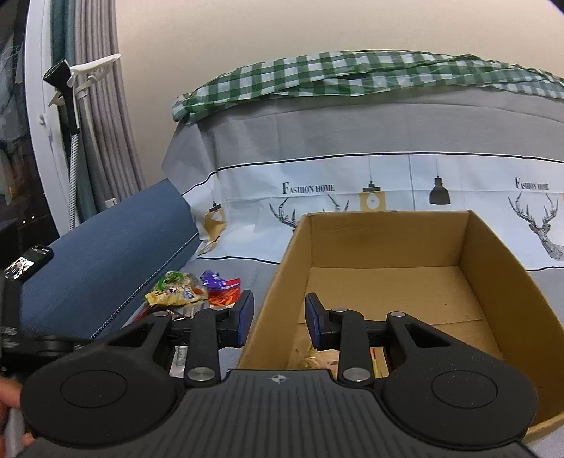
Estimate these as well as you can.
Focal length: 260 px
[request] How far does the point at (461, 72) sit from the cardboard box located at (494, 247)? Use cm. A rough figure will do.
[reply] approximately 50 cm
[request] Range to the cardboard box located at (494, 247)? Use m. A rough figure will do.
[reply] approximately 0.26 m
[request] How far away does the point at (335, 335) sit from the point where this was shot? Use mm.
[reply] approximately 92 mm
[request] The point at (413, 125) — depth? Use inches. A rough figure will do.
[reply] approximately 21 in
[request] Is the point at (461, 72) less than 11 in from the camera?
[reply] no
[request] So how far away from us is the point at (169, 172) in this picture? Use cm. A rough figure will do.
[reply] approximately 68 cm
